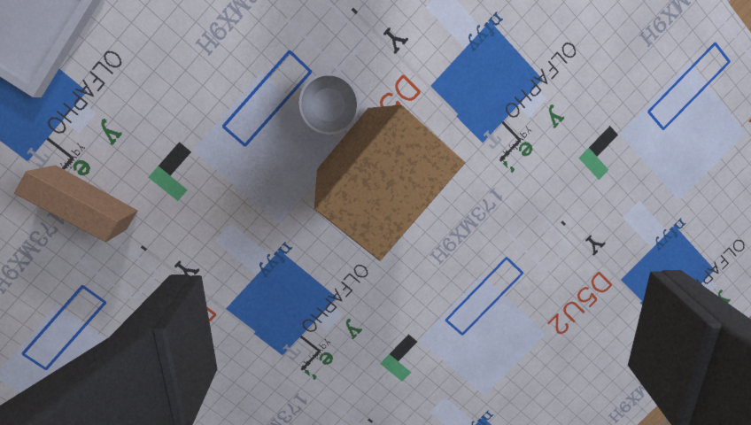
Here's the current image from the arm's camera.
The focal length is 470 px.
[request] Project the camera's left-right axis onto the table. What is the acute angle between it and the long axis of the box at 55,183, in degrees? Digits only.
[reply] 33
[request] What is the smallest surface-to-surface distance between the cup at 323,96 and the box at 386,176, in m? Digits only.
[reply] 0.004
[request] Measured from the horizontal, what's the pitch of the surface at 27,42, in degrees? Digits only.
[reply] 0
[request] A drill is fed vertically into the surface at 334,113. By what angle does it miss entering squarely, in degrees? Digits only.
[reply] 1
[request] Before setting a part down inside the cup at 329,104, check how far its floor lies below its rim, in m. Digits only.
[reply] 0.040
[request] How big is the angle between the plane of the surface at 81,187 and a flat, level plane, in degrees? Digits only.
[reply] 90
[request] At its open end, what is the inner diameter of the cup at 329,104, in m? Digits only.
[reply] 0.048
